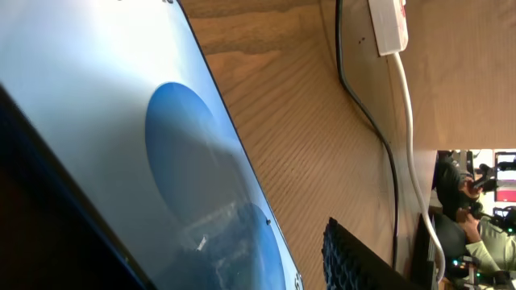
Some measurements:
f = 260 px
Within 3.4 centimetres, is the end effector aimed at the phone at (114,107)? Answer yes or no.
No.
